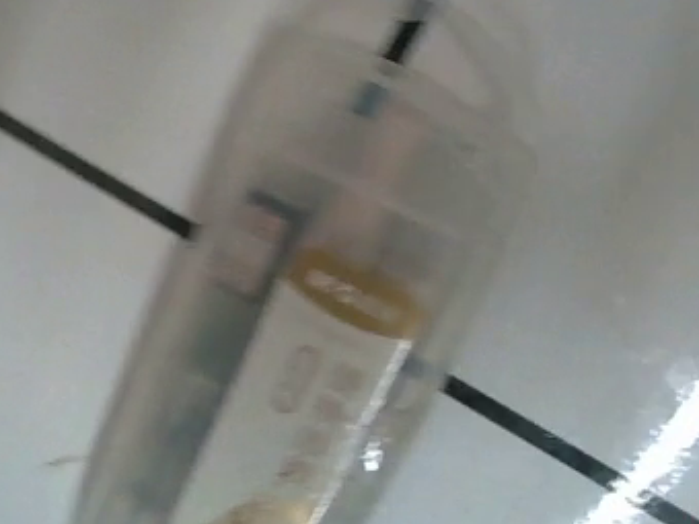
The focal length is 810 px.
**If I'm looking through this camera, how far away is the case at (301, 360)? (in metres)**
0.129 m, roughly.

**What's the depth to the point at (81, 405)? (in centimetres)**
The point at (81, 405) sits about 16.2 cm away.

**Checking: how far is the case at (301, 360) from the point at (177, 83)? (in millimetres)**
Approximately 52 mm.

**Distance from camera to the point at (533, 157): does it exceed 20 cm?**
No.

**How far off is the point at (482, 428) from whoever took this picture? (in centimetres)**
About 14.6 cm from the camera.

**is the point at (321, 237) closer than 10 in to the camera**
Yes.

